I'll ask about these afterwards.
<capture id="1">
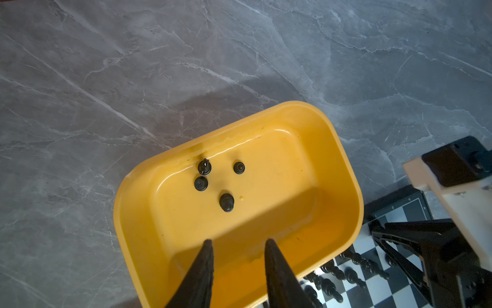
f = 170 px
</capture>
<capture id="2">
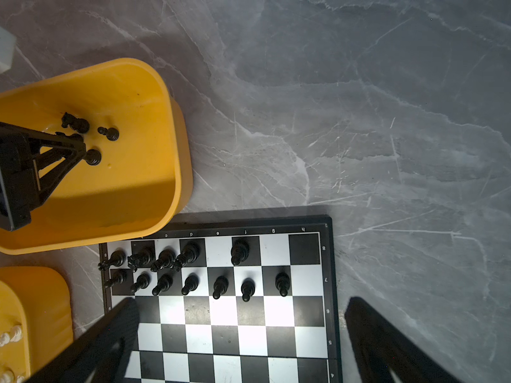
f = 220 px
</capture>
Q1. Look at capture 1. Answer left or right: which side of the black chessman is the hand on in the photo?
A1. left

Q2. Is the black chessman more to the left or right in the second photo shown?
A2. left

